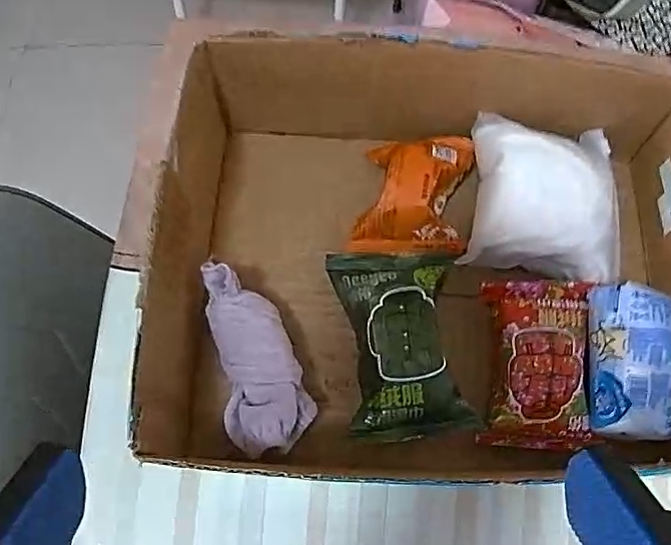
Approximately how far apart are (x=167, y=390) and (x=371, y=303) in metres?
0.131

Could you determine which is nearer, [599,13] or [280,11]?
[599,13]

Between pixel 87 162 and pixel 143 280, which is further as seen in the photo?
pixel 87 162

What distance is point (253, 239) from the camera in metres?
0.424

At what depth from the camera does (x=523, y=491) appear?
376 millimetres

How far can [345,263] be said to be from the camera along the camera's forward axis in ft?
1.303

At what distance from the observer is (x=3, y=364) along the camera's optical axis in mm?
366

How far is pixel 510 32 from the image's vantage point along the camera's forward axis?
0.978 m

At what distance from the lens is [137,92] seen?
4.317 feet

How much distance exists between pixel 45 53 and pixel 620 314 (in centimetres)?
147.5

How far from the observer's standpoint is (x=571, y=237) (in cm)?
37.1

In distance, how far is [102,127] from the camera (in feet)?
4.216

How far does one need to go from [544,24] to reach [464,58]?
2.454 ft

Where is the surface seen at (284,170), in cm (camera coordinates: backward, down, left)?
(-44.2, -7.4, 3.7)

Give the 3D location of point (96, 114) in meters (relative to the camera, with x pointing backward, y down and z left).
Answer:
(-1.297, -0.360, 0.544)

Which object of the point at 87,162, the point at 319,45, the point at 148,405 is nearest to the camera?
the point at 148,405

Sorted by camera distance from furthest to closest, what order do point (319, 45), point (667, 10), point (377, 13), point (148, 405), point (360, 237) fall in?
point (377, 13) → point (667, 10) → point (360, 237) → point (319, 45) → point (148, 405)

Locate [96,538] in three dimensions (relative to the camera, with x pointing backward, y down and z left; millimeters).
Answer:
(-360, 177, 158)

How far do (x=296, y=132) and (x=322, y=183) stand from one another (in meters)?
0.045

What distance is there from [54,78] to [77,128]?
0.594 ft

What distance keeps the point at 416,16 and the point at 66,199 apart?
811mm

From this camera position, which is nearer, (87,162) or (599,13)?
(599,13)

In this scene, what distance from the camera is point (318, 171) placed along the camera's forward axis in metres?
0.442
